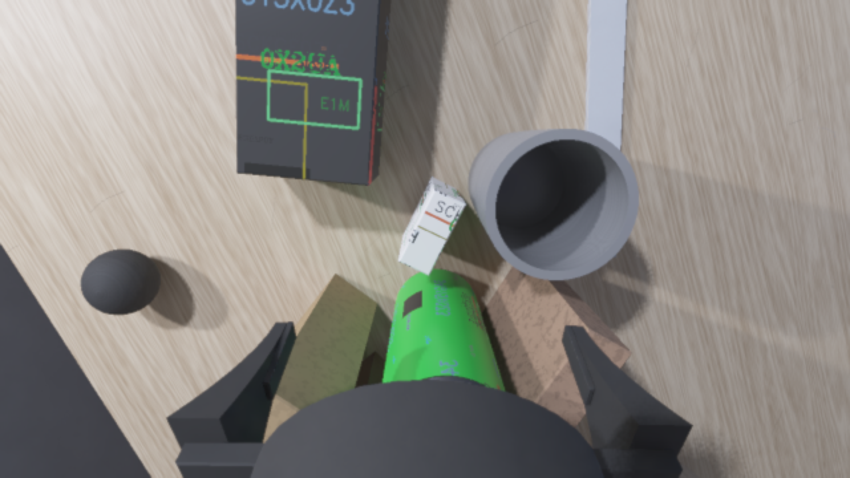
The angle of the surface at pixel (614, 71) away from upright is 90°.
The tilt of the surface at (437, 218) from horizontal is 0°.
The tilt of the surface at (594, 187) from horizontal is 89°.
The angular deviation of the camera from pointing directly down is 14°.
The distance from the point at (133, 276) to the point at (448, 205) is 7.3 inches.
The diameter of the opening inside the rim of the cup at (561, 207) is 2.2 inches.
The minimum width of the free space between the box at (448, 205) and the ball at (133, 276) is 5.9 inches.
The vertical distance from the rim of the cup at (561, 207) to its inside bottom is 3.2 inches.
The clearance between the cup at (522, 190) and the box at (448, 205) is 0.2 inches.
